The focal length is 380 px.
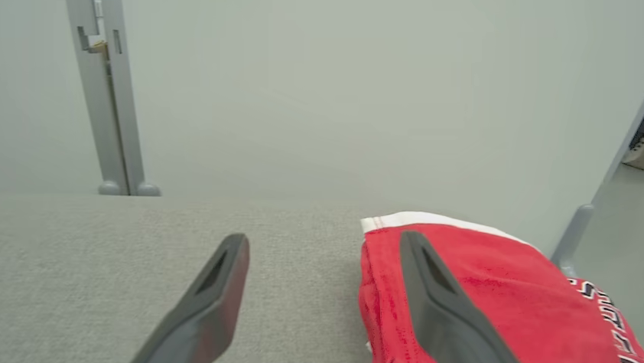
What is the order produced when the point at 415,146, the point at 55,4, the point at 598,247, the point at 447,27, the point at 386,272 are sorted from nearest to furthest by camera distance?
the point at 386,272, the point at 55,4, the point at 447,27, the point at 415,146, the point at 598,247

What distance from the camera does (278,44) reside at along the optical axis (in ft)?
2.108

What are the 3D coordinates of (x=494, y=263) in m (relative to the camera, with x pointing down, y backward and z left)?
(0.057, -0.261, -0.119)

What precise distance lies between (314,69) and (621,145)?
685 millimetres

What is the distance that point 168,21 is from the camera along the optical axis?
1.977 feet

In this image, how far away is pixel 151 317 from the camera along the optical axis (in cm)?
25.3

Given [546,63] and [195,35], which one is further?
[546,63]

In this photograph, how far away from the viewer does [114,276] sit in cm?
28.3

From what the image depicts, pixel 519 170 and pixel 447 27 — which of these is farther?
pixel 519 170

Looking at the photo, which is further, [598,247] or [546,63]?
[598,247]

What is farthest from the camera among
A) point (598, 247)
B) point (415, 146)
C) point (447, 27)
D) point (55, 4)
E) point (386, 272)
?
point (598, 247)

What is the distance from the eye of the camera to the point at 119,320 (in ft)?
0.806

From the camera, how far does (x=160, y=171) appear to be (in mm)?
713

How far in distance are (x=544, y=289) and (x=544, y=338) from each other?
0.036 m

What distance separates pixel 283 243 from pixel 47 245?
20.4cm

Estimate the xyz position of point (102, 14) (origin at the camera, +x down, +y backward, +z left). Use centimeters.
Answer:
(-25.7, -58.3, 33.9)

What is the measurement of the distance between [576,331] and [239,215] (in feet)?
0.995

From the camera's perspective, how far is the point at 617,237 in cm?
171.5

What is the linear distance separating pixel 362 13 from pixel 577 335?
56.3 cm

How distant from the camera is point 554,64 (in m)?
0.726

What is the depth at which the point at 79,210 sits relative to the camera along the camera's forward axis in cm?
36.6

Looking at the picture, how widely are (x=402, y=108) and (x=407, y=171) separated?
0.135 meters

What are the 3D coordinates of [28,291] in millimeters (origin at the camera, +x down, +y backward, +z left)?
(79, -256, 213)
